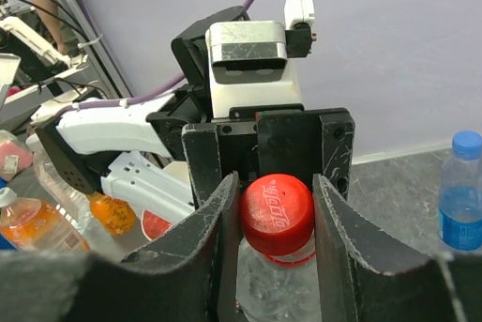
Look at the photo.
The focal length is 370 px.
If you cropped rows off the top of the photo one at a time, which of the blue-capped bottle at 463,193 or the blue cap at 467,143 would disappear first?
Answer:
the blue cap
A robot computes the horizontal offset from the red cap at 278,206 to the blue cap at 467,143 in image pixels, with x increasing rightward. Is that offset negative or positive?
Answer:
positive
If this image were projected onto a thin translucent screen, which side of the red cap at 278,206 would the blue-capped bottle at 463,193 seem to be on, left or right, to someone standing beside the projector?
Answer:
right
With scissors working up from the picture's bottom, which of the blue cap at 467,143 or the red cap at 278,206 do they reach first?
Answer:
the red cap
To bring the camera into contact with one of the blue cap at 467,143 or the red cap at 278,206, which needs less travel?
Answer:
the red cap
